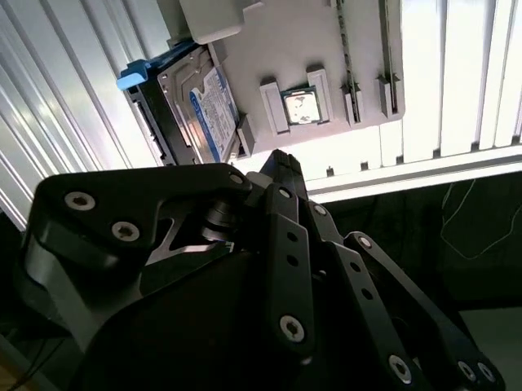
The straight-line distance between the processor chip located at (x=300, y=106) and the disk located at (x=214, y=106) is 9.9 cm.
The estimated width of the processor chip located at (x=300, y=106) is 3.4 cm.
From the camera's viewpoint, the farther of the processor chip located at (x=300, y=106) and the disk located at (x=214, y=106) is the processor chip.
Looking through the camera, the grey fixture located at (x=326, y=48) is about 30.2 cm away.
